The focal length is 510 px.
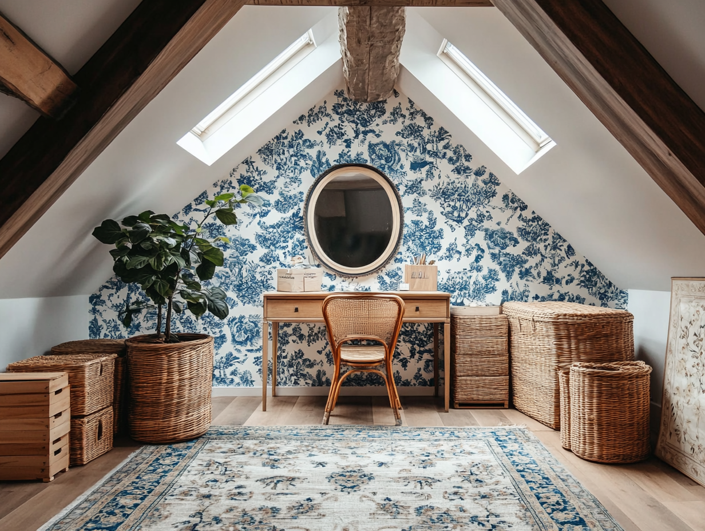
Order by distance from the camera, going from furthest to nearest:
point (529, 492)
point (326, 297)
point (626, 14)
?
1. point (326, 297)
2. point (529, 492)
3. point (626, 14)

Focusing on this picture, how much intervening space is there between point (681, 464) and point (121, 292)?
3.71 metres

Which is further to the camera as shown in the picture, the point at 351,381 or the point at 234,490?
the point at 351,381

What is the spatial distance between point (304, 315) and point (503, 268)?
1.60m

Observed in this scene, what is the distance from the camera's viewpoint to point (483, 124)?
3570 mm

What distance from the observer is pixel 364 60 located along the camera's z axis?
10.2 ft

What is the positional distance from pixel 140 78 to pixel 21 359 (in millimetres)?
1942

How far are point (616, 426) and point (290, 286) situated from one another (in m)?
2.12

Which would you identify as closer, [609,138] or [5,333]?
[609,138]

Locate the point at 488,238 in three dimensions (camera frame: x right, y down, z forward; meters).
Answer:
(1.05, -0.21, 3.95)

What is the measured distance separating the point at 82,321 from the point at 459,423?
9.07ft

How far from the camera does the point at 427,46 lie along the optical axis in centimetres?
340

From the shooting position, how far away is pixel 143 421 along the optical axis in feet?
9.28

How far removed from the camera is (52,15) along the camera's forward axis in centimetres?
161

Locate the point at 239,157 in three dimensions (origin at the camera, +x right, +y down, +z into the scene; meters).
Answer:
(-0.84, -0.81, 3.83)

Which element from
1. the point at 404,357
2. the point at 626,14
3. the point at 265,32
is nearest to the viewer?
the point at 626,14

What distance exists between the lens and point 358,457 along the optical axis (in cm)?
261

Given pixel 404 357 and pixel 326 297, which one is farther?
pixel 404 357

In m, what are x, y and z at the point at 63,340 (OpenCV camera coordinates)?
(-1.94, 0.50, 3.44)

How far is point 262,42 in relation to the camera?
266 cm

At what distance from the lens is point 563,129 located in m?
2.65

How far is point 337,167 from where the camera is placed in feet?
13.0

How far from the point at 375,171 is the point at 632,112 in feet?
7.61
